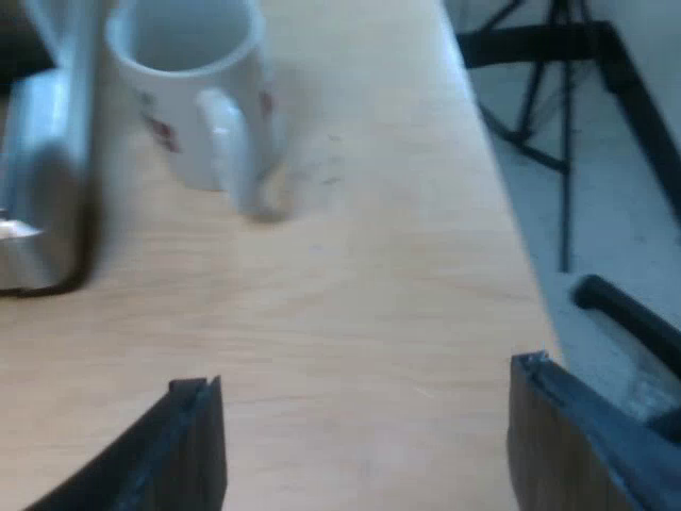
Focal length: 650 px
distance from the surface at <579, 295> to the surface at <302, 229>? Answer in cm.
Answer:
approx 96.0 centimetres
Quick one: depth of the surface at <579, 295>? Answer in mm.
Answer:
1245 millimetres or so.
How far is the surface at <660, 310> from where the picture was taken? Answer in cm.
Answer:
Estimated at 124.4 centimetres.
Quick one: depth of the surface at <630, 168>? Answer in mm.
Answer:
Maybe 1423 millimetres.
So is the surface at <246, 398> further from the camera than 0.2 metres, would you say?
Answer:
Yes.
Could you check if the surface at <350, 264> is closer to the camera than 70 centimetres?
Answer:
Yes.
